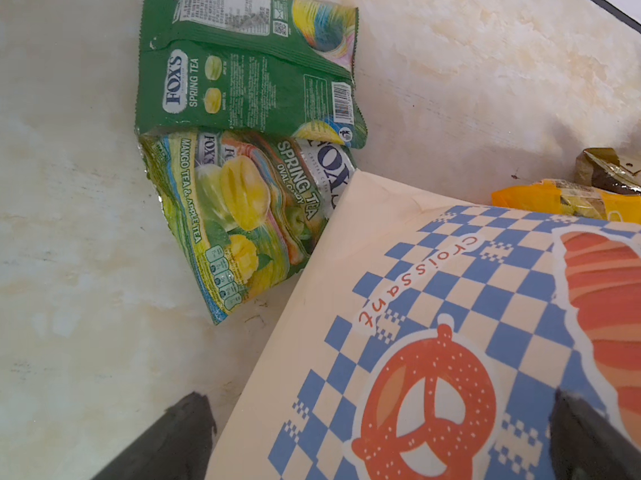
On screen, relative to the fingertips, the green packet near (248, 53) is higher.
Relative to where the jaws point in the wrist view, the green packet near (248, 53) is 0.052 meters up.
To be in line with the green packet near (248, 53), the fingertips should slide 0.094 meters to the left.
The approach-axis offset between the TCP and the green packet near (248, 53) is 0.245 meters.
